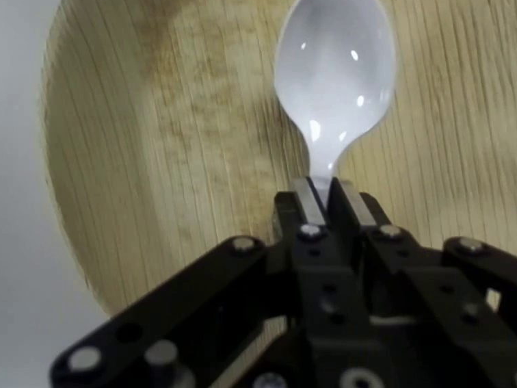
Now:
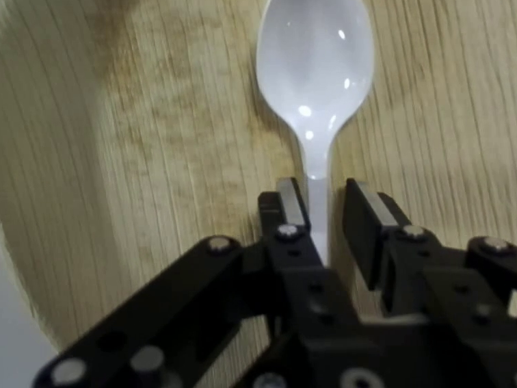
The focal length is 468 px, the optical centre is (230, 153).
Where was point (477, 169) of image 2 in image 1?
[488, 160]
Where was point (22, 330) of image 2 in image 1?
[74, 298]
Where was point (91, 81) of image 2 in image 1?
[137, 80]
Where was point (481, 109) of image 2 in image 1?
[493, 107]
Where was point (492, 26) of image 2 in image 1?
[506, 31]
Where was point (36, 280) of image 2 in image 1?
[89, 256]
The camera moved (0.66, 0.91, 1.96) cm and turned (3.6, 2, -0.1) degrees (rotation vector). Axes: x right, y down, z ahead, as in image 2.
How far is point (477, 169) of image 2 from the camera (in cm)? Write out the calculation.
Match in image 1: (488, 160)
Lens distortion: small
Without the rotation = (488, 160) rotated by (-3.6, -2, 0.1) degrees = (468, 190)
Parallax in y = 190 - 169 = 21 px
Pixels from centre = 190 - 153 = 37 px
Depth = (focal length * move down - pixels from centre * move ahead) / parallax = (468 * 0.91 - 37 * 1.96) / 21 = (425.88 - 72.52) / 21 = 353.36 / 21 = 16.8 cm
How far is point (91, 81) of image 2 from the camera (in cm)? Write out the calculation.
Match in image 1: (137, 80)
Lens distortion: small
Without the rotation = (137, 80) rotated by (-3.6, -2, 0.1) degrees = (121, 109)
Parallax in x = 121 - 91 = 30 px
Pixels from centre = 121 - 230 = -109 px
Depth = (focal length * move right - pixels from centre * move ahead) / parallax = (468 * 0.66 - (-109) * 1.96) / 30 = (308.88 - (-213.64)) / 30 = 522.52 / 30 = 17.4 cm
